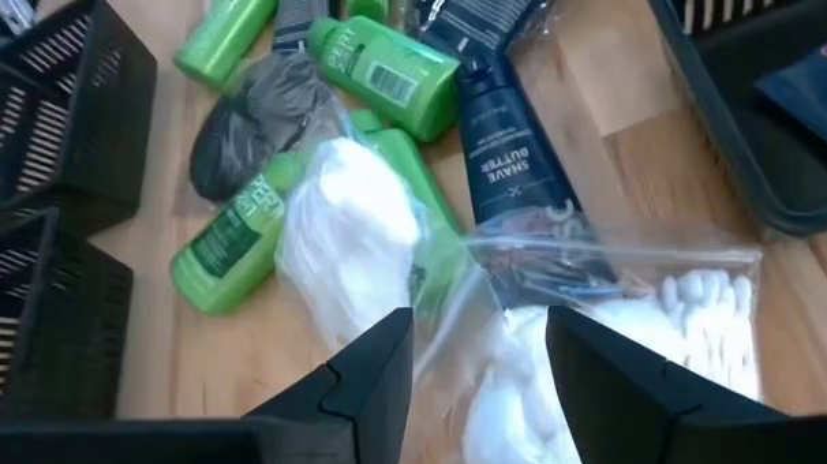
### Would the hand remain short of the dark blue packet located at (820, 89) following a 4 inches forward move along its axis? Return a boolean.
false

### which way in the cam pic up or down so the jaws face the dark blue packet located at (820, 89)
up

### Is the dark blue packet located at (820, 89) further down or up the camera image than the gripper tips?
up

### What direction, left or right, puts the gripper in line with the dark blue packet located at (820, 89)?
right

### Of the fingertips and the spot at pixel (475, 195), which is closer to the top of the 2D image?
the spot at pixel (475, 195)

